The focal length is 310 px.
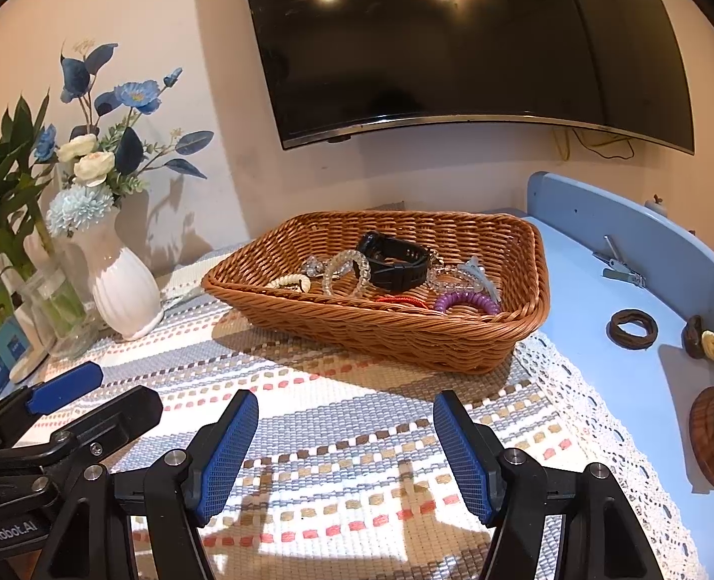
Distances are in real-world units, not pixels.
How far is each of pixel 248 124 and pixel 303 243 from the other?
19.4cm

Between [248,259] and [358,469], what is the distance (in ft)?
0.779

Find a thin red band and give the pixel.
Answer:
(399, 300)

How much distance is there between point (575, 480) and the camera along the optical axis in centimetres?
5.8

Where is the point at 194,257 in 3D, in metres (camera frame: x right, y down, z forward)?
(-0.261, -0.056, 0.448)

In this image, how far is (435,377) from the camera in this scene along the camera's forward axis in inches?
8.18

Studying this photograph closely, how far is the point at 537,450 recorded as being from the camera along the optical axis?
0.139m

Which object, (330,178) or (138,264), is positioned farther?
(330,178)

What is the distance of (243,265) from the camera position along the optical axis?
1.013 feet

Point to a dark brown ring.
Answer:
(631, 328)

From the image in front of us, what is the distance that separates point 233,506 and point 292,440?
60mm

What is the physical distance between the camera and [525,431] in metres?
0.152

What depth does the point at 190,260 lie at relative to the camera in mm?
426

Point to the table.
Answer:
[600, 316]

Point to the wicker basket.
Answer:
(389, 331)

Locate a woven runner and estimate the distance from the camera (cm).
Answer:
[354,451], 16.8 cm

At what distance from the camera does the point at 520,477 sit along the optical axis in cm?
5.9

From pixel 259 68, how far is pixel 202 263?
29.8 cm

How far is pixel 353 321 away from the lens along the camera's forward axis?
0.182 m

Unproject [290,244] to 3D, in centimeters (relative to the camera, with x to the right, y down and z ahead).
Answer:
(-8.0, -5.5, 36.5)

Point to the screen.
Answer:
(460,45)

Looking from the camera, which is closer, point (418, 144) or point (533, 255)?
point (533, 255)
